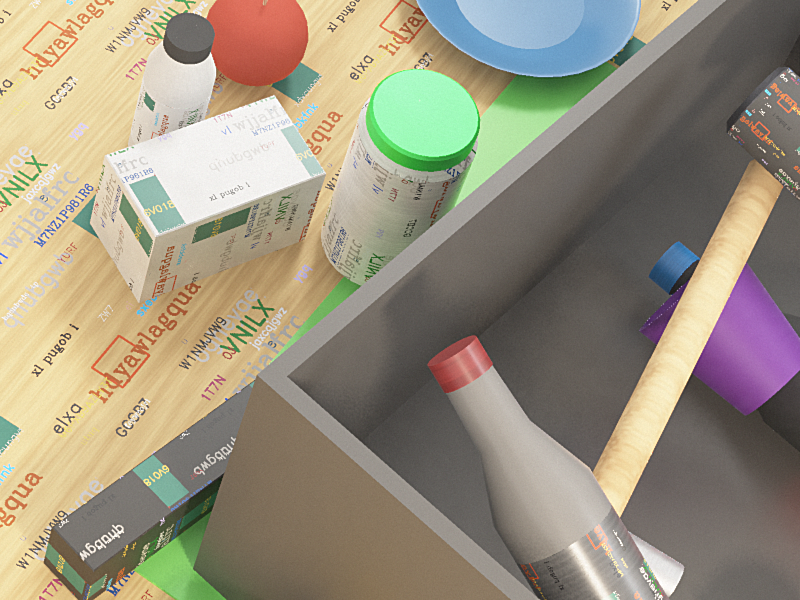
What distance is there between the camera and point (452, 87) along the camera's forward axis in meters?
1.72

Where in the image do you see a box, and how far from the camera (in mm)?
(146, 505), 1635 mm

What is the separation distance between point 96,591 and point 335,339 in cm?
23.3

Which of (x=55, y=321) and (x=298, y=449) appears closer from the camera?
(x=298, y=449)

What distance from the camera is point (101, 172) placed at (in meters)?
1.74

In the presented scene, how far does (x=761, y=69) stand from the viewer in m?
1.93

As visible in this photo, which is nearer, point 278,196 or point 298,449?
point 298,449

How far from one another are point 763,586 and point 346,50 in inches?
18.05

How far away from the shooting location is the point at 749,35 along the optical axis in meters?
1.82

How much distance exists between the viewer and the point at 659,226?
6.158 ft

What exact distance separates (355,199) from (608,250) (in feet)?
0.66

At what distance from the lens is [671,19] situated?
1.99 meters

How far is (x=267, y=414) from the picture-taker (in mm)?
1507

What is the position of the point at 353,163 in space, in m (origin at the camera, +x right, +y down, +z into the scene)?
(-0.028, -0.083, 1.728)

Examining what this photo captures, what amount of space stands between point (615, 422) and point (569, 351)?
0.185 feet

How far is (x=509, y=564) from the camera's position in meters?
1.71

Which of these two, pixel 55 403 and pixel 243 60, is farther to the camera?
pixel 243 60

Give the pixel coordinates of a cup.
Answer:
(741,344)

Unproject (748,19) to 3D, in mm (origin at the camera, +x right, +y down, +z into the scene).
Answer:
(218, -176, 1789)
